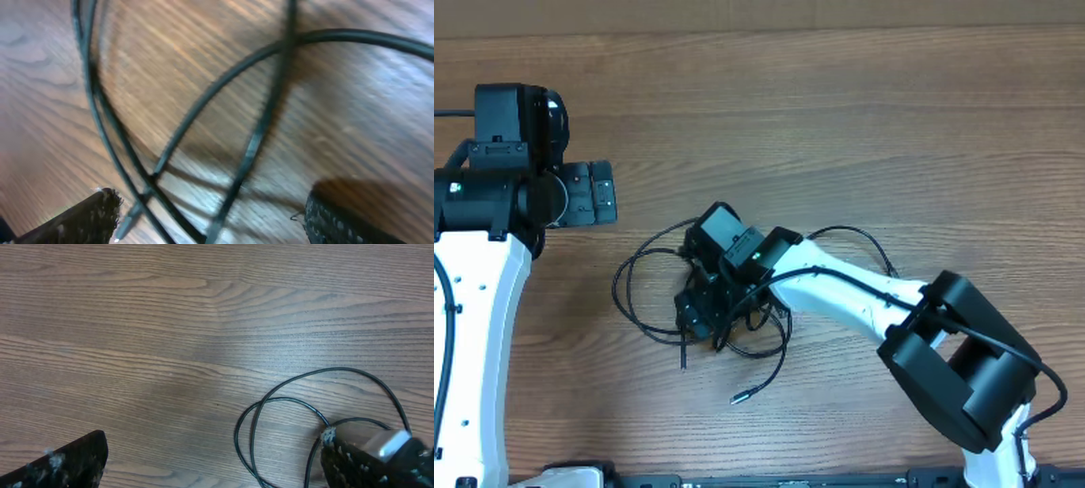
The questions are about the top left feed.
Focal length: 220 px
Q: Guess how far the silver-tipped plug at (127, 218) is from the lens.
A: Roughly 15.1 cm
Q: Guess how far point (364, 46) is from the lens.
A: Roughly 8.0 cm
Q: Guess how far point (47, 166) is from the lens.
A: Roughly 18.2 cm
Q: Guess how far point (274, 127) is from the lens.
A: Roughly 9.8 cm
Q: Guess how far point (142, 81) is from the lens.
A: Roughly 12.5 cm
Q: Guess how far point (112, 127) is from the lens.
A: Roughly 14.2 cm
